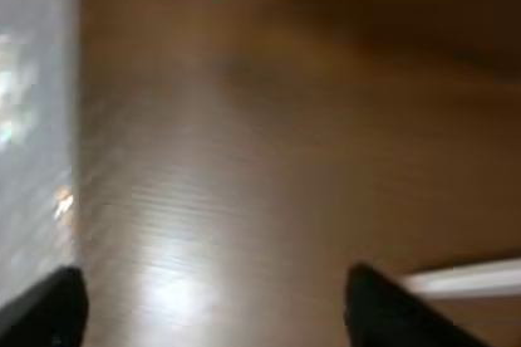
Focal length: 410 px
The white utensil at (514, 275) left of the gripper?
No

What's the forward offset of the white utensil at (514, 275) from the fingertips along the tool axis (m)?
0.065 m

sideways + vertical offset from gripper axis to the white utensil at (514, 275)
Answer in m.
0.132 m to the right; 0.052 m down

